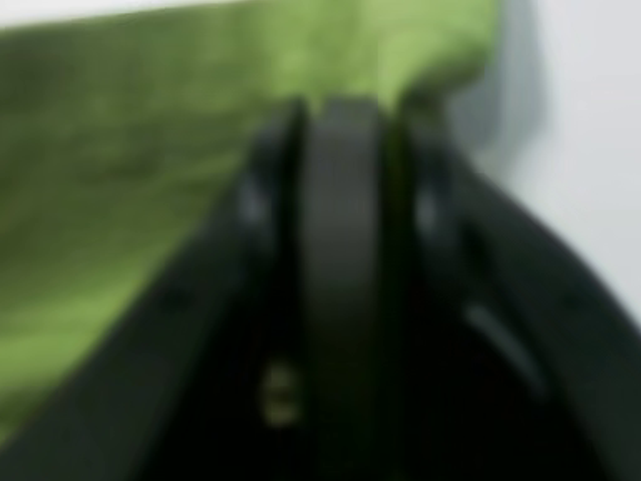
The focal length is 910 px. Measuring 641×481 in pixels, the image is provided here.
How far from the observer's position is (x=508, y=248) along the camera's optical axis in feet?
0.287

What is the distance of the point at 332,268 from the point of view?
93mm

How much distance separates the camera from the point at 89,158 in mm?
135

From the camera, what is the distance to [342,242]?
93 mm

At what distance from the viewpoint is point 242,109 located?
13.3 cm

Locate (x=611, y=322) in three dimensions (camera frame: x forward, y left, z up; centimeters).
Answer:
(7.9, -2.6, -0.7)

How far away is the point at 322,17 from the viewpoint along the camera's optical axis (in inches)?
5.21

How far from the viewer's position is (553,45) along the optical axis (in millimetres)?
133

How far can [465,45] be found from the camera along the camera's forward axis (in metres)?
0.122

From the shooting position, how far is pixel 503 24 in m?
0.134

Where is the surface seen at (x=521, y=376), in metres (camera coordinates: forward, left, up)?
(0.078, -0.018, -0.012)

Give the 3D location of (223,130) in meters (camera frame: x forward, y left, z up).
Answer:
(0.134, 0.014, 0.016)
